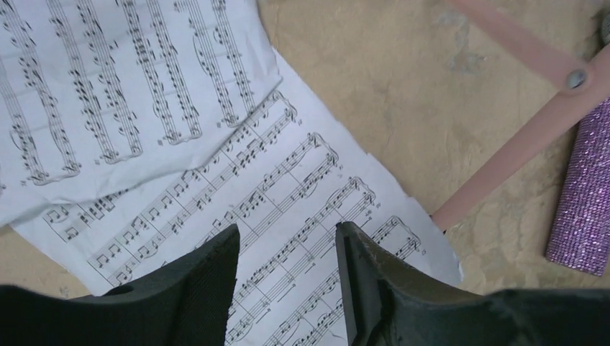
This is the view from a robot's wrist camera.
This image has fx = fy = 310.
1. Estimate depth: pixel column 439, row 120.
Looks like 24.9cm.
2. Let me know the depth of pixel column 320, row 308.
Somewhere near 23.4cm.
3. Camera-to-pixel column 134, row 135 range?
That's 20.9cm.
4. Let me know the depth of pixel column 486, row 24.
Around 25.6cm.
5. Looking at this photo, is pixel column 523, row 269 or pixel column 435, row 238 farther from where the picture was taken?
The farther one is pixel column 523, row 269.
6. How far is pixel column 260, row 75 from me, looking through this camera?
The depth is 22.5cm.
7. Between pixel column 523, row 269 and pixel column 260, row 75, what's the distance?
It's about 27.0cm.
